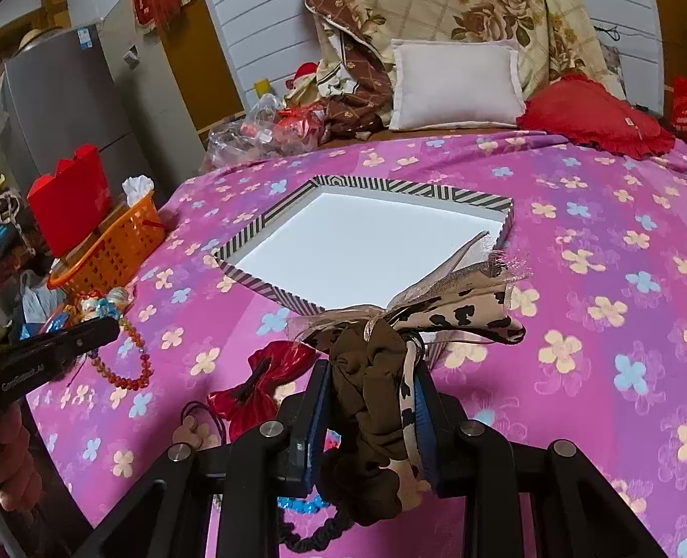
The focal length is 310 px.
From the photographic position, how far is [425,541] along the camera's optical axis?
13.7cm

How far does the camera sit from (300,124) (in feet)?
2.950

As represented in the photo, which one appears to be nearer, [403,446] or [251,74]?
[403,446]

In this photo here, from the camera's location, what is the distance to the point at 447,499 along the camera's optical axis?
0.506 feet

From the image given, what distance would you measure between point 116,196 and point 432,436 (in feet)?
2.664

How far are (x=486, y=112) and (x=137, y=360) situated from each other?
95.7cm

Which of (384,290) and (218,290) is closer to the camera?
(384,290)

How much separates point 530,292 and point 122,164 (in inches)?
61.67

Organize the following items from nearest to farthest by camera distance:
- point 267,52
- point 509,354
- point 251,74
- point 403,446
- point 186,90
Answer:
point 403,446 → point 509,354 → point 267,52 → point 251,74 → point 186,90

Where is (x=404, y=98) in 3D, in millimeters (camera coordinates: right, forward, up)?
(176, 821, 554)

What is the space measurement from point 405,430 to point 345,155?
2.180ft

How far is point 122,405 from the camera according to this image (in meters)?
0.295

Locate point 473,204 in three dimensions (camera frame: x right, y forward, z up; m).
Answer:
(0.158, 0.351, 0.094)

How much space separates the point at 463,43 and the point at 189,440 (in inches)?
45.94

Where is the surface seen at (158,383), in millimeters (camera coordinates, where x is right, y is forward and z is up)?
(-223, 308, -121)

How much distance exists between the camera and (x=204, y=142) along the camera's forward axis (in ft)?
4.501

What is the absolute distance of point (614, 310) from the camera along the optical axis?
0.206m

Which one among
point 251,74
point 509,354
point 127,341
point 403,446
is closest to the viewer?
point 403,446

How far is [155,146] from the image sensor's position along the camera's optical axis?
1.476 meters

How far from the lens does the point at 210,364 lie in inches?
12.11

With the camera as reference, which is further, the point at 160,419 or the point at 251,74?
the point at 251,74

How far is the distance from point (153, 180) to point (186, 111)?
1.269ft

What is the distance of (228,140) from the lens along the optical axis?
886mm
